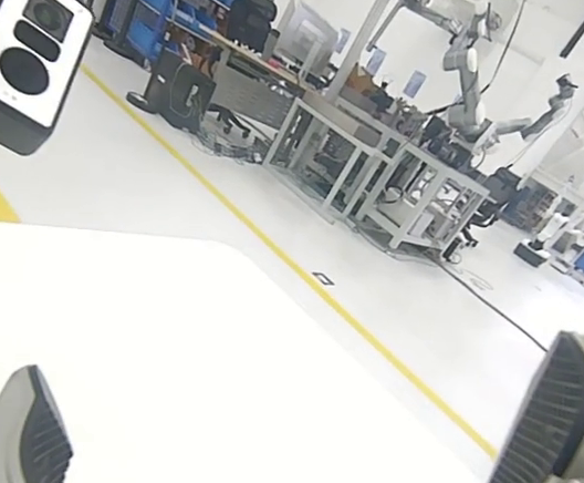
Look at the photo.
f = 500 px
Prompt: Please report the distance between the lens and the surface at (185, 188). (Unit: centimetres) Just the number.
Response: 296.5

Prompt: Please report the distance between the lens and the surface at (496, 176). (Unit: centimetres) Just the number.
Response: 524.5

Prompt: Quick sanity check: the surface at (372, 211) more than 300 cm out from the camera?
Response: Yes

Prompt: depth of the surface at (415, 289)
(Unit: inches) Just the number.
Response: 145.5

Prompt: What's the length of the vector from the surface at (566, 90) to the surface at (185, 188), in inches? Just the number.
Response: 133.2

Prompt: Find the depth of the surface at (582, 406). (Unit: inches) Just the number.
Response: 3.0

